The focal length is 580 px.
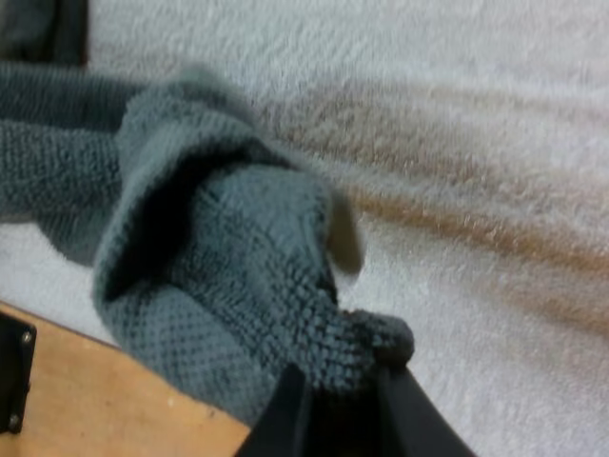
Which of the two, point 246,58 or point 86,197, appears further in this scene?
point 246,58

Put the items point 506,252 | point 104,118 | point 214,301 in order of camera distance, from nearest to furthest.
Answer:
point 214,301 < point 104,118 < point 506,252

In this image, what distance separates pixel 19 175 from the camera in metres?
0.17

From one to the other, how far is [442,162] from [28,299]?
1.001 feet

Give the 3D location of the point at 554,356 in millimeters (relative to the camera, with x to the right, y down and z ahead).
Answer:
(111, 54, 266)

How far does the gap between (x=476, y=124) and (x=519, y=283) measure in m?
0.08

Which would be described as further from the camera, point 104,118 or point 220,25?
point 220,25

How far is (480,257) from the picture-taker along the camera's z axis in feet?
0.90

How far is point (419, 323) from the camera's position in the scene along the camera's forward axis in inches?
11.34

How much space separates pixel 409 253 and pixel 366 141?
2.36 inches

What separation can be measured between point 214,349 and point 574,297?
19.0 cm

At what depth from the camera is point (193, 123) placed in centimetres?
16.3

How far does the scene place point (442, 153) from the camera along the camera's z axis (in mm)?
275

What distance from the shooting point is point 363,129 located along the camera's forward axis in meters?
0.29

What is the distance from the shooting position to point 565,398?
0.27 meters

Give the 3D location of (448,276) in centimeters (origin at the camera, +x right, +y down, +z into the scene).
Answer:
(6.6, 1.9, 28.1)

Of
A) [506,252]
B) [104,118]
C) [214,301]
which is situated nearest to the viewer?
[214,301]

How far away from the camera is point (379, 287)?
29.4cm

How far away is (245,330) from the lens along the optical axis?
129 millimetres

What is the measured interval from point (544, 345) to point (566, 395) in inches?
0.99

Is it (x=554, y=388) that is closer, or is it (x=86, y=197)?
(x=86, y=197)

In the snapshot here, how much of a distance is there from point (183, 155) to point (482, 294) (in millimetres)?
175

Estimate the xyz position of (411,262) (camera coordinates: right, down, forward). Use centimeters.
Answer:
(5.0, 1.2, 28.7)
